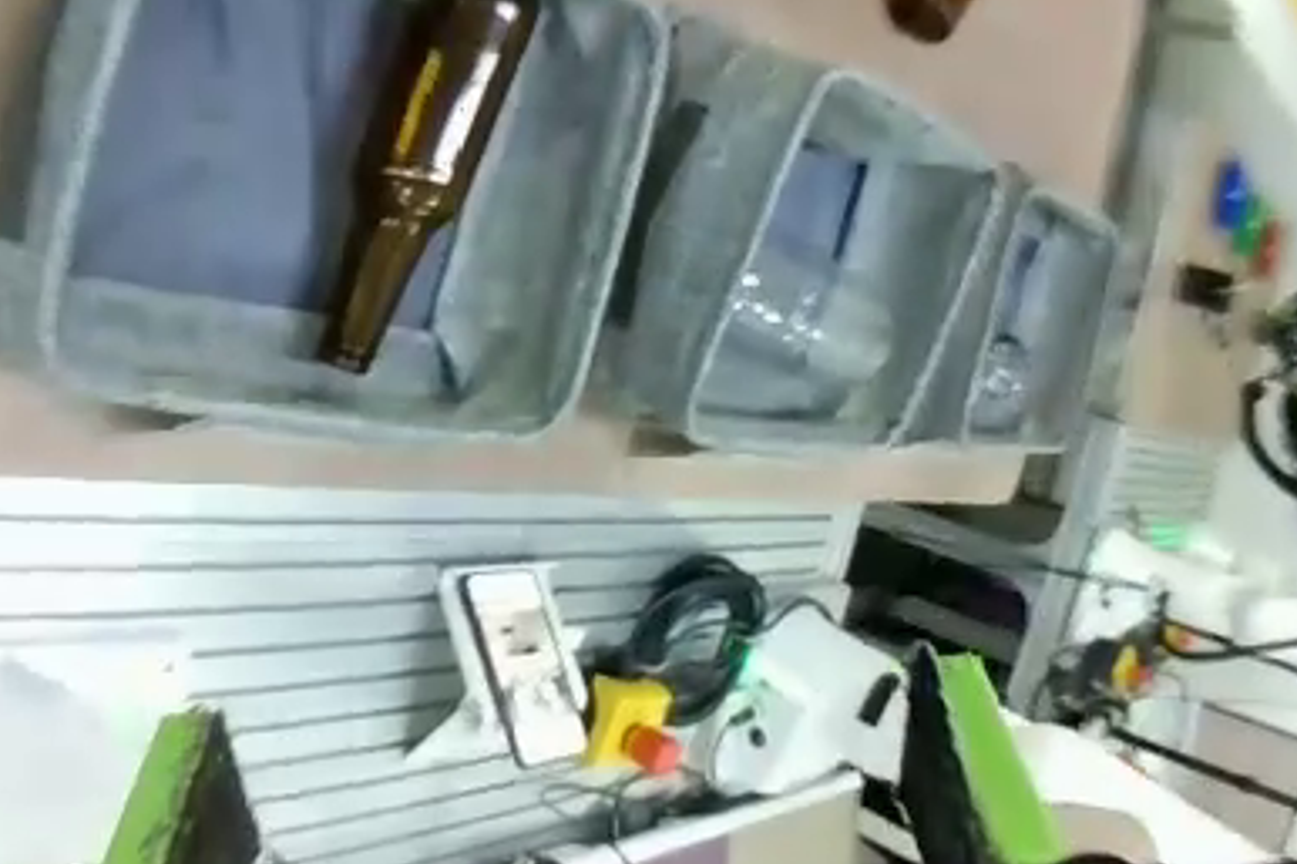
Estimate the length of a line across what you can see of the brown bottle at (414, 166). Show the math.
Actual span ≈ 5.0 cm
Endpoints: (363, 146), (466, 187)
Span in pixels = √((466 - 363)² + (187 - 146)²) = 111 px
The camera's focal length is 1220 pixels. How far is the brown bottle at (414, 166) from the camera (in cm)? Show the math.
Depth = focal length × actual span / span in pixels = 1220 × 5.0 / 111 = 55.0 cm
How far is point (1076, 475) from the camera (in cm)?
208.1
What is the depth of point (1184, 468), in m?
2.470
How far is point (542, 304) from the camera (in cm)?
61.6
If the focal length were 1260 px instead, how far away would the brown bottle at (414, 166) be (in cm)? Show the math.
Depth = focal length × actual span / span in pixels = 1260 × 5.0 / 111 = 56.8 cm
